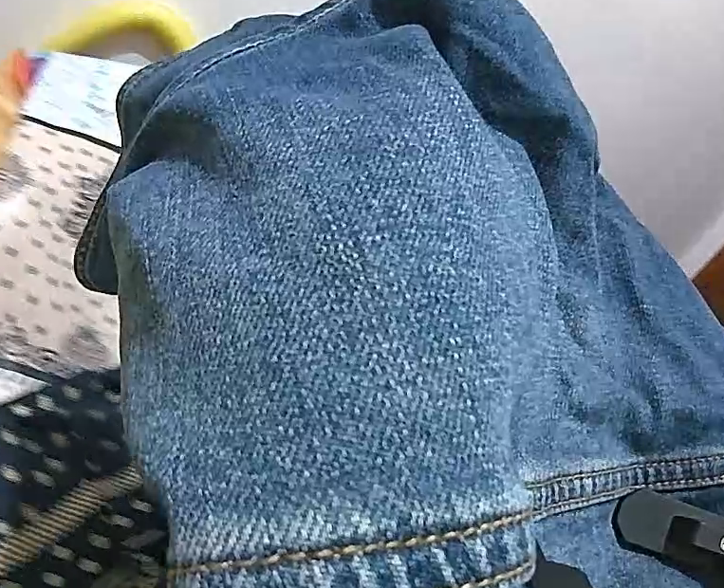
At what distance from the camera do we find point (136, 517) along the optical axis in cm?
33.6

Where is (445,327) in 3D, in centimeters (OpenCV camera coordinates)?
(1.2, 0.5, 8.4)

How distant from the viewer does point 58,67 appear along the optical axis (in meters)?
0.486

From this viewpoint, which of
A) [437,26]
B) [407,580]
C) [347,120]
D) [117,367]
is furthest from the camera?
[117,367]

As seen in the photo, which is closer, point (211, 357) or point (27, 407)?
point (211, 357)

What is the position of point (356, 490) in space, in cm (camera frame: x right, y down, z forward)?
(-0.1, 2.5, 7.2)

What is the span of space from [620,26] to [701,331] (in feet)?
5.134

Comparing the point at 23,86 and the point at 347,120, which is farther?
the point at 23,86

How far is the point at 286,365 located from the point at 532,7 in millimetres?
1523

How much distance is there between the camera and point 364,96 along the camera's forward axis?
0.335 ft

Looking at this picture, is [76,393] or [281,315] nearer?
[281,315]

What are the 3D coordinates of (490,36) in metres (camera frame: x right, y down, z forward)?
(0.030, -0.062, 0.128)

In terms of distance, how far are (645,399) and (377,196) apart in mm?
126

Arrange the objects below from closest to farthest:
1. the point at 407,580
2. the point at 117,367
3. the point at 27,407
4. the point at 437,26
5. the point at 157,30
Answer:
the point at 407,580
the point at 437,26
the point at 27,407
the point at 117,367
the point at 157,30

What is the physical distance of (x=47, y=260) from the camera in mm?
388

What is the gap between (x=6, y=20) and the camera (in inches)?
39.31

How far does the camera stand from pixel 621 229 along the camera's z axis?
0.182m

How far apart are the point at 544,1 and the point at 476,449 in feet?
5.047

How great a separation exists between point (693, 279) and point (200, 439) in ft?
8.095

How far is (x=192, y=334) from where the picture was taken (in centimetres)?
8.6

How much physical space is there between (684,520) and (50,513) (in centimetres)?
33.6

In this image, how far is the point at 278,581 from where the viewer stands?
0.067 meters

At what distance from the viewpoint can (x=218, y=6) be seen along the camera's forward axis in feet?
3.795
